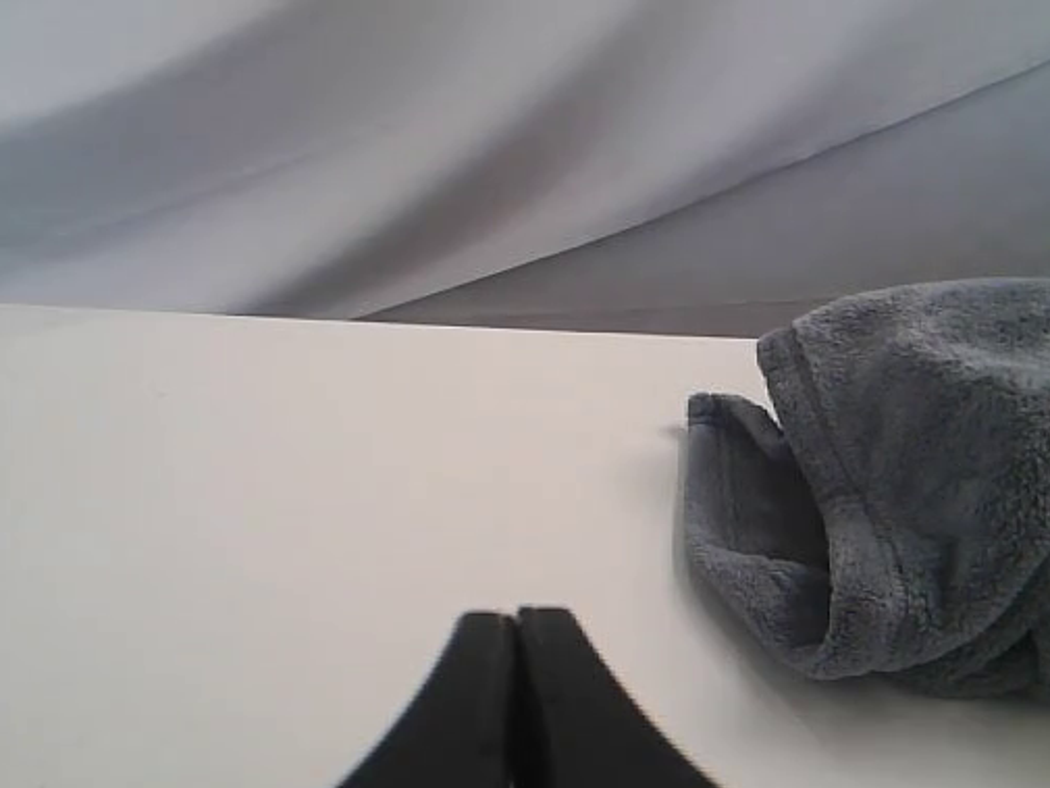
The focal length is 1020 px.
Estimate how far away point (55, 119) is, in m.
0.99
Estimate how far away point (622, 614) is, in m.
0.41
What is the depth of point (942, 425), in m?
0.35
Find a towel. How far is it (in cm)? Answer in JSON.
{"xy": [947, 520], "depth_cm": 34.4}
